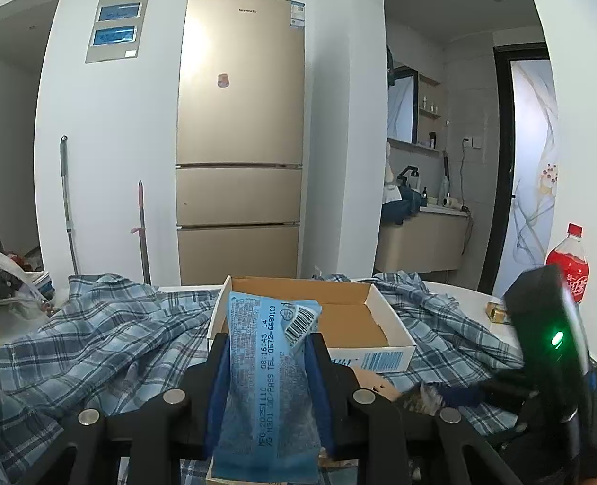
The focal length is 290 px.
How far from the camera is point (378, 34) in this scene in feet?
4.117

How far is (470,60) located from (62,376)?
276.6 cm

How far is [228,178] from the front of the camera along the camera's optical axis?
3.695 ft

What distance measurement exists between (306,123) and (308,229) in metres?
0.674

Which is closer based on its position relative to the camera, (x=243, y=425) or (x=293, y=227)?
(x=243, y=425)

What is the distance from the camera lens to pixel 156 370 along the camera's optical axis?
272 mm

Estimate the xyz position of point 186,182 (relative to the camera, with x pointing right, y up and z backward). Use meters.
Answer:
(-0.437, 0.242, -1.071)

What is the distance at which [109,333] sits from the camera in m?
0.301

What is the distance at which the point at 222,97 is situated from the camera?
103.1 centimetres

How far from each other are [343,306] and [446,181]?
2017 mm

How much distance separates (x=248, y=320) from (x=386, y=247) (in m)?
1.615

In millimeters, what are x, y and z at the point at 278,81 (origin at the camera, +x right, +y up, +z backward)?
(-68, 679, -1091)

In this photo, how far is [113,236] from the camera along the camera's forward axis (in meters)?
1.440

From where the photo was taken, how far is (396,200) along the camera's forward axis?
5.012ft

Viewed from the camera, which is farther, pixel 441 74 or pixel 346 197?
pixel 441 74

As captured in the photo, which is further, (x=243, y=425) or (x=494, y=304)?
(x=494, y=304)

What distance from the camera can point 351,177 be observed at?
1.410 m
